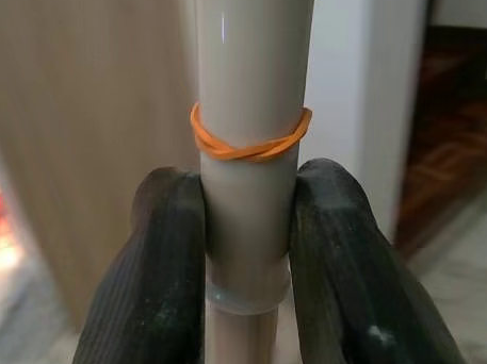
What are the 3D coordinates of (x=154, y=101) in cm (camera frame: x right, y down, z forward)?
(-18.9, -17.1, 90.6)

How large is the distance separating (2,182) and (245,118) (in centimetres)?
90.8

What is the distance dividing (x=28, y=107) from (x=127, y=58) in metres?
0.21

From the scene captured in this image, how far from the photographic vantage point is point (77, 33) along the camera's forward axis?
772 mm

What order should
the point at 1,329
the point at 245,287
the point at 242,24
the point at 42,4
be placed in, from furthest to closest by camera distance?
1. the point at 1,329
2. the point at 42,4
3. the point at 245,287
4. the point at 242,24

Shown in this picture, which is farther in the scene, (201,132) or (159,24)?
(159,24)

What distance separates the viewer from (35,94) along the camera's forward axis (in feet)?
2.53

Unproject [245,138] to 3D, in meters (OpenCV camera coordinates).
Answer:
(0.000, -0.008, 0.077)

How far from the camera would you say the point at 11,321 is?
3.599 ft

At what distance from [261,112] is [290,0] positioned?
0.02 m

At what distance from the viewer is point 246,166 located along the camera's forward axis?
0.08m

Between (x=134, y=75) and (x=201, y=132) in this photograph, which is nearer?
(x=201, y=132)

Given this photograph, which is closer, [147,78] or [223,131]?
[223,131]

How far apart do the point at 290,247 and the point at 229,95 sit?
0.120 feet

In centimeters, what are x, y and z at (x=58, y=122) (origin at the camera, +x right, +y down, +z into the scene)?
(-35.6, -11.5, 80.6)

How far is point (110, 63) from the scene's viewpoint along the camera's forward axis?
819 millimetres

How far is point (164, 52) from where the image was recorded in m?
0.87

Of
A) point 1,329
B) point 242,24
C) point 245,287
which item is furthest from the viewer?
point 1,329

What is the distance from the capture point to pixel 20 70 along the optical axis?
750 mm

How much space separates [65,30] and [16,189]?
31.5 cm

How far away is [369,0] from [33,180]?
668mm

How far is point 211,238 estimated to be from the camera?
0.301 ft

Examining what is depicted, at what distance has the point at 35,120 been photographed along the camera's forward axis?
0.78 metres
